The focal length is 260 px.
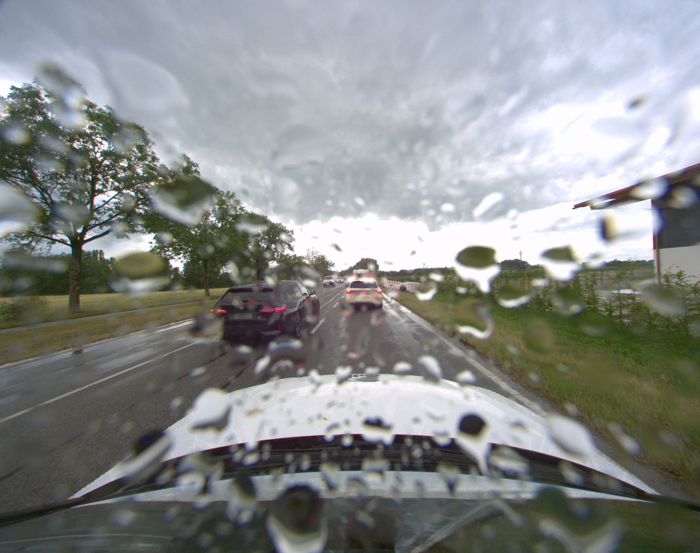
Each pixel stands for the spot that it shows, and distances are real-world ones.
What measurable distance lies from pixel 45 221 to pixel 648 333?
25064 millimetres

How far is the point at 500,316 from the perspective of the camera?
10998 millimetres

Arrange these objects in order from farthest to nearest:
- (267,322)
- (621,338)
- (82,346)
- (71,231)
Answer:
1. (71,231)
2. (82,346)
3. (621,338)
4. (267,322)

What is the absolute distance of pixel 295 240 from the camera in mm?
43808

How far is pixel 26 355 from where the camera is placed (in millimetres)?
6163

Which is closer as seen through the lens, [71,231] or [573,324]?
[573,324]

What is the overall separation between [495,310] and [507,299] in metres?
1.26

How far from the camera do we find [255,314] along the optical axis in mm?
5047

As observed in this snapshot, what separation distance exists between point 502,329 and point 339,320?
5.24 meters

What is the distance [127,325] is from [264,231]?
31755 mm

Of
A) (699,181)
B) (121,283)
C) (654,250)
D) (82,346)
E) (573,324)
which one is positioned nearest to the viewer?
(82,346)

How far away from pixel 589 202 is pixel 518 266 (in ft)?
47.6

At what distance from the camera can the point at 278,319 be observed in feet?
17.1

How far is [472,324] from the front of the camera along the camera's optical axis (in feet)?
24.2

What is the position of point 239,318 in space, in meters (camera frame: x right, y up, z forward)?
(-2.24, -0.84, 5.08)

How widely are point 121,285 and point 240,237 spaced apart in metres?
73.1

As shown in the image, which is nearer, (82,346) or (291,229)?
(82,346)

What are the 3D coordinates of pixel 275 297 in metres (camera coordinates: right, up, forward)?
(-1.59, -0.44, 5.21)

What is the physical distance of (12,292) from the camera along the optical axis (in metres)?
79.5

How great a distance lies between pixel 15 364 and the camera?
5.81 m

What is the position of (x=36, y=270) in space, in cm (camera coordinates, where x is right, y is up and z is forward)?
(-9552, 135, 7867)

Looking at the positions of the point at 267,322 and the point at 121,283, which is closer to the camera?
the point at 267,322

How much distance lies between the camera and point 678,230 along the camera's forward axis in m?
19.3
